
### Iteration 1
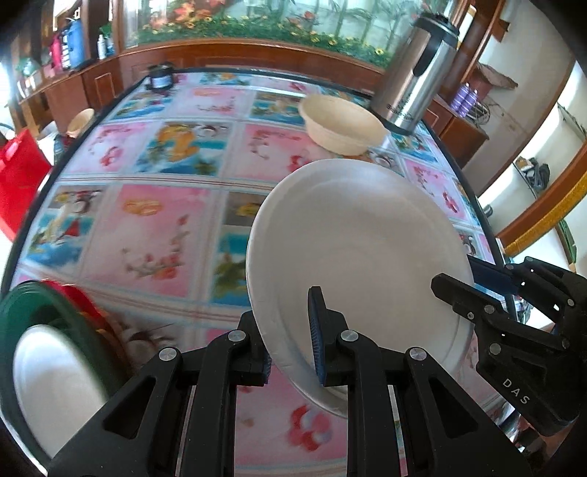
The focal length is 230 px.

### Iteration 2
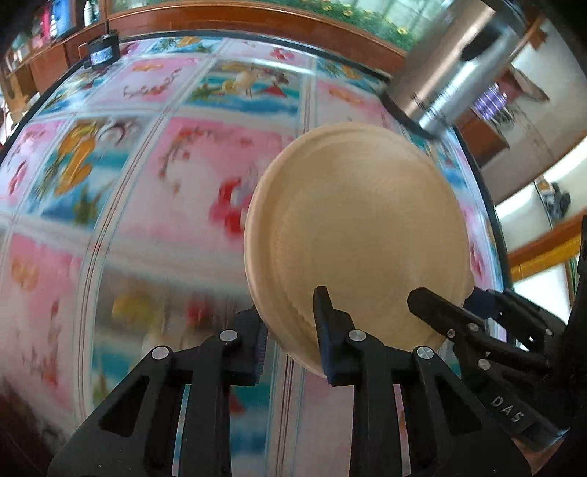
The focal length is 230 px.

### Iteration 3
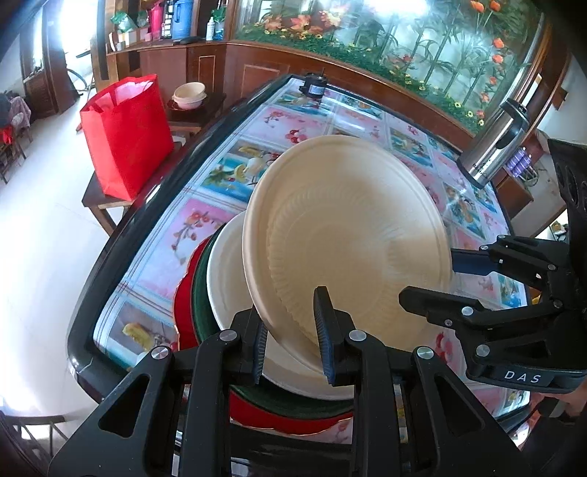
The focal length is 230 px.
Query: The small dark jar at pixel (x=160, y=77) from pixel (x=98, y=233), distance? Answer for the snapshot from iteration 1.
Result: Taking depth into account, the small dark jar at pixel (x=160, y=77) and pixel (x=98, y=233) are 36.5cm apart.
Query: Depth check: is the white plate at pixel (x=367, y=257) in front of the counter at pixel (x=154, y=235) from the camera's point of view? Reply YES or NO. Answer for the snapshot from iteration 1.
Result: YES
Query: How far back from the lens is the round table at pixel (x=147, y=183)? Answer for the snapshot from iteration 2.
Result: The distance between the camera and the round table at pixel (x=147, y=183) comes out to 14.4cm.
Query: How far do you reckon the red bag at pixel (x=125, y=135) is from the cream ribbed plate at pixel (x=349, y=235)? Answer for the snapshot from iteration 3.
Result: The actual distance between the red bag at pixel (x=125, y=135) and the cream ribbed plate at pixel (x=349, y=235) is close to 55.1cm.
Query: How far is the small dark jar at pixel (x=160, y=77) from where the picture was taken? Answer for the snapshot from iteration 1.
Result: Looking through the camera, the small dark jar at pixel (x=160, y=77) is about 32.3cm away.
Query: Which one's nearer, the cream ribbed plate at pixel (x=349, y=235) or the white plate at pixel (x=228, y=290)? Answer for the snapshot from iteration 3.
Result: Of the cream ribbed plate at pixel (x=349, y=235) and the white plate at pixel (x=228, y=290), the shallower in depth is the white plate.
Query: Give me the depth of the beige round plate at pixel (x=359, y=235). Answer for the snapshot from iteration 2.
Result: As far as I can tell, the beige round plate at pixel (x=359, y=235) is 13.5cm from the camera.
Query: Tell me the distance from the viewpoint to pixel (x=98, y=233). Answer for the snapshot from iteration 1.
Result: Relative to the camera, pixel (x=98, y=233) sits at a depth of 18.5cm.
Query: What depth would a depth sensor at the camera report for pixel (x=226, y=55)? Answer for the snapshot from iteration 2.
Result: Pixel (x=226, y=55) is at a depth of 23.8cm.
